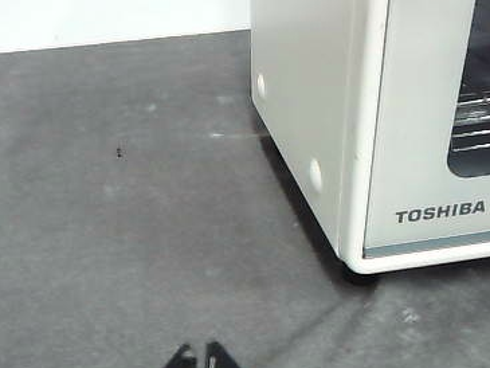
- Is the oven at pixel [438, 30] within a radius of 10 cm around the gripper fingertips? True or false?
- false
